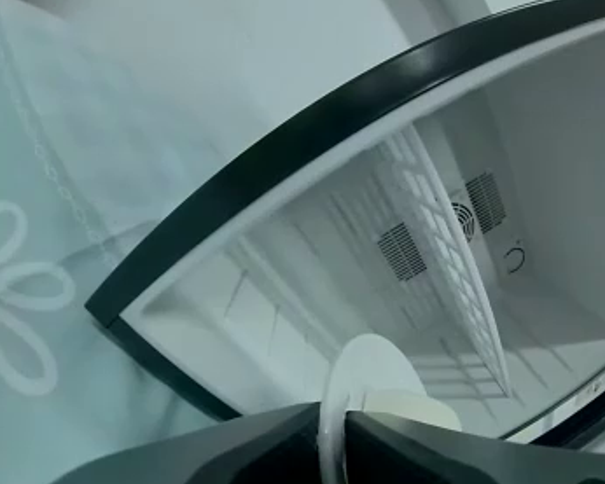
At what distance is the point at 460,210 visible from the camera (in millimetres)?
323

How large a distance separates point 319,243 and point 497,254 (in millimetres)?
284

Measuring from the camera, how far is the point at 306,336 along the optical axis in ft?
1.171

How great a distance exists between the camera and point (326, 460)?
85 mm

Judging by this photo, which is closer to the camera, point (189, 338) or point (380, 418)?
point (380, 418)

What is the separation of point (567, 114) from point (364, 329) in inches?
15.36

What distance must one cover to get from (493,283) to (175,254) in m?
0.453

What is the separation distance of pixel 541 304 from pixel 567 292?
0.046 metres

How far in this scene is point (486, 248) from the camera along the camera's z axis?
1.138ft

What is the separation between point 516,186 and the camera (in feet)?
1.004

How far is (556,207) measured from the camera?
0.245 m

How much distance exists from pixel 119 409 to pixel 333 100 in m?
0.232

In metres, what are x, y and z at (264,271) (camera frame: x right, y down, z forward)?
(-0.051, 0.040, 0.358)

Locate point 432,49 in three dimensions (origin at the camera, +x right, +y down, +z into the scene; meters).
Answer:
(0.055, -0.089, 0.098)

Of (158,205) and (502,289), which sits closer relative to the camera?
(158,205)

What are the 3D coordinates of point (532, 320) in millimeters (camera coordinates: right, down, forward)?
(342, 112, 295)

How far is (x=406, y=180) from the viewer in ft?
0.696

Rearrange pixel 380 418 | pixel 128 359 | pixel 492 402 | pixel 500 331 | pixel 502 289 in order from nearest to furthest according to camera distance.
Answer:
1. pixel 380 418
2. pixel 128 359
3. pixel 492 402
4. pixel 500 331
5. pixel 502 289

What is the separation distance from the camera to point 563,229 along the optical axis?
0.812 ft

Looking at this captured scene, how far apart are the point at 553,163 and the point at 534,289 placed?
22.8 cm

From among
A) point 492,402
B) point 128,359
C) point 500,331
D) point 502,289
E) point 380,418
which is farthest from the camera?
point 502,289

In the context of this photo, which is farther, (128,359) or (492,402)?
(492,402)

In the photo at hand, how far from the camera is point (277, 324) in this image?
309mm
